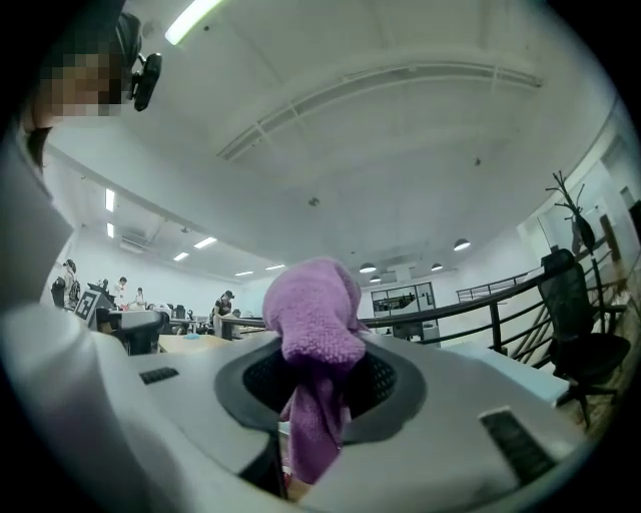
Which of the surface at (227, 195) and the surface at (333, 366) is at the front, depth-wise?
The surface at (333, 366)
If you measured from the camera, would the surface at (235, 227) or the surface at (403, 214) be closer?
The surface at (235, 227)
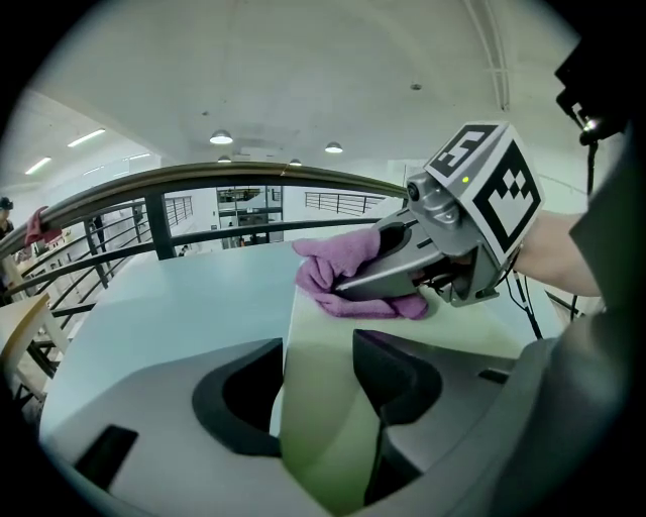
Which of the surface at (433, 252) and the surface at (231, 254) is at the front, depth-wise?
The surface at (433, 252)
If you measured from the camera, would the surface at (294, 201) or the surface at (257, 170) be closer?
The surface at (257, 170)
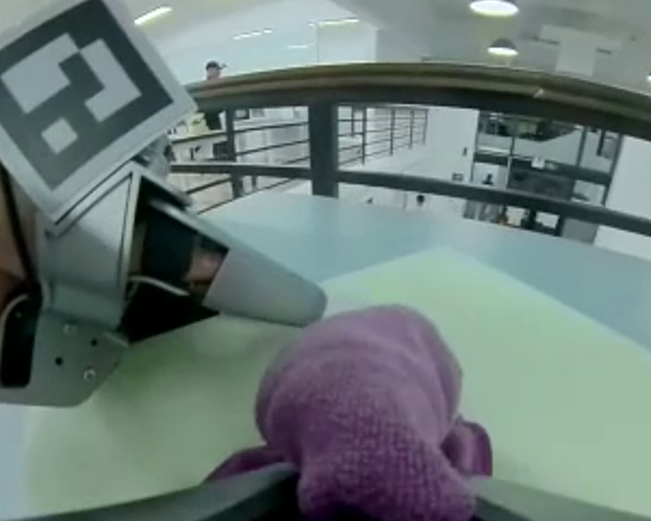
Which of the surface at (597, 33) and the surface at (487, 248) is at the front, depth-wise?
The surface at (487, 248)
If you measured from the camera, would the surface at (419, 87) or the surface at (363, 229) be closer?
The surface at (363, 229)
